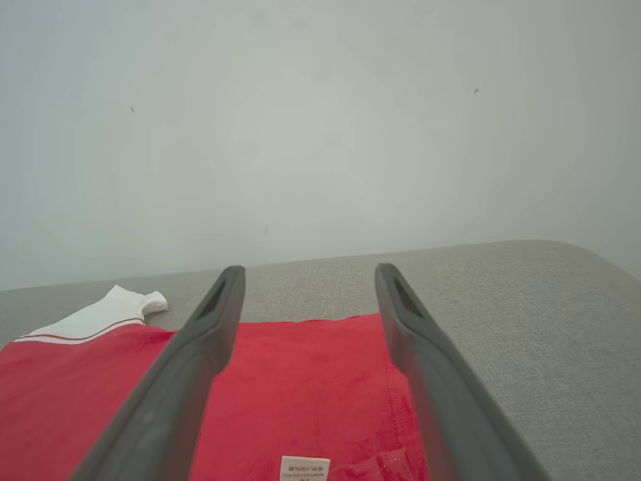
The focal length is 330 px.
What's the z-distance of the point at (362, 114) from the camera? approximately 55.4 cm
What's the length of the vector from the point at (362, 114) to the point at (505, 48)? approximately 23.6 cm
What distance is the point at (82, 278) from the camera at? approximately 69.8 cm
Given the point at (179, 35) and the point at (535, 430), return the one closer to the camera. the point at (535, 430)
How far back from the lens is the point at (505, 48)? approximately 51.0 cm
